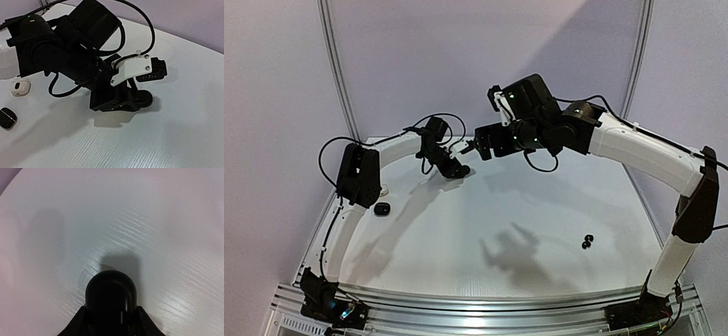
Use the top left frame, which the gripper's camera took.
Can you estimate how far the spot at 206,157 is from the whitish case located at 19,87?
45.2 centimeters

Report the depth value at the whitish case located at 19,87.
48.5 centimeters

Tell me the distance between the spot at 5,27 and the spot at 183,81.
38.0 centimeters

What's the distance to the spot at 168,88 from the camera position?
46.0 centimeters

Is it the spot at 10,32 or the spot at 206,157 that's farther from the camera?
the spot at 206,157

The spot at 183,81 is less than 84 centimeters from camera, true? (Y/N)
Y

